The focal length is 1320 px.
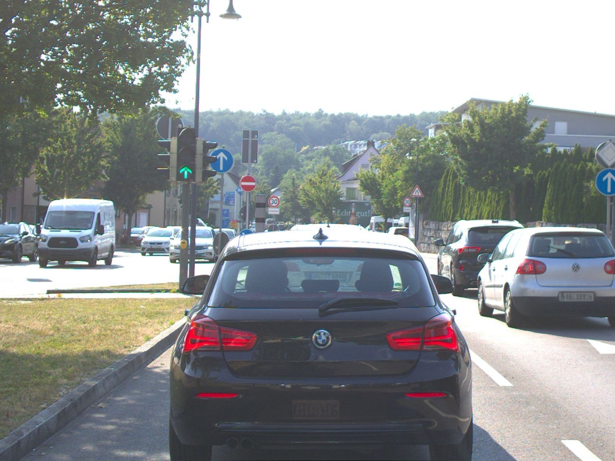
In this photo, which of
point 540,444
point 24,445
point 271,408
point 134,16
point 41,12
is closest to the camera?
point 271,408

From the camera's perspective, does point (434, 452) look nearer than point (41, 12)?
Yes

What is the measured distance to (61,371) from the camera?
11874mm

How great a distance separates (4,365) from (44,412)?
3.07m

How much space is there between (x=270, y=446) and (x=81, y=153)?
69340mm

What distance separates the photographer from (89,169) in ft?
249

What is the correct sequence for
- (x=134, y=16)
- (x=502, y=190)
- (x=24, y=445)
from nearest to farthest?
1. (x=24, y=445)
2. (x=134, y=16)
3. (x=502, y=190)

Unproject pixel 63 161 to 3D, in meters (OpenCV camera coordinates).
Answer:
(-13.95, -3.93, 75.50)

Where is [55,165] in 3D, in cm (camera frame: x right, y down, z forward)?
(-1446, -370, 7574)

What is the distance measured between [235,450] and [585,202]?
168 ft

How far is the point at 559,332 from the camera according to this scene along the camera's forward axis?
18.1 metres

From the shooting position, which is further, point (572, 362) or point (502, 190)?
point (502, 190)

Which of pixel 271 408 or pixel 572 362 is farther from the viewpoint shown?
pixel 572 362

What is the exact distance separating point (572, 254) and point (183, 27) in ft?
20.4

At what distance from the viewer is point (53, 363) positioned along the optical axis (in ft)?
41.2

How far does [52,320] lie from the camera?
18.4 metres

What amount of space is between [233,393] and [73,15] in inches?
349

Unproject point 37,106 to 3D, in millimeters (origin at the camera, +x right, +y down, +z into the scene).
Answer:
(-3021, -1376, 14779)

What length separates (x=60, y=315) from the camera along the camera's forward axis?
19519 mm

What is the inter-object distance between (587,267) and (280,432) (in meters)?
12.0

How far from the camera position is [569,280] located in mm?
18234

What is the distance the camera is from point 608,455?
337 inches

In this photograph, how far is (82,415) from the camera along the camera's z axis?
980 cm
